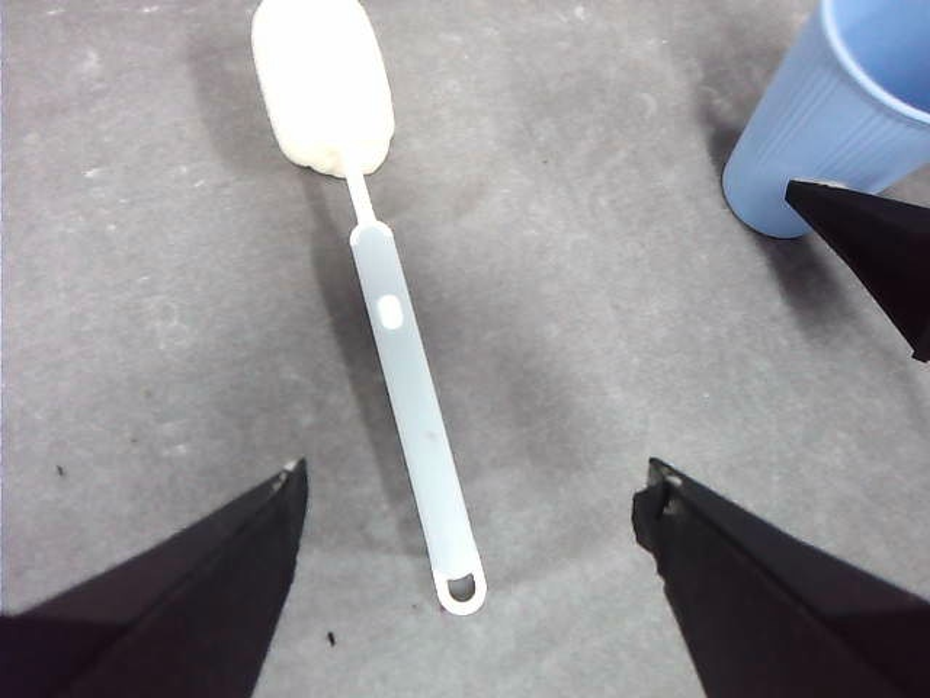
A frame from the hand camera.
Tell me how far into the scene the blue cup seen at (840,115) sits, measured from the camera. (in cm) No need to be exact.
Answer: About 25 centimetres.
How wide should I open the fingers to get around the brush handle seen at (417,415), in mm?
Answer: Roughly 18 millimetres.
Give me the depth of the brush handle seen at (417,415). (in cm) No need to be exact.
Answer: Roughly 27 centimetres.
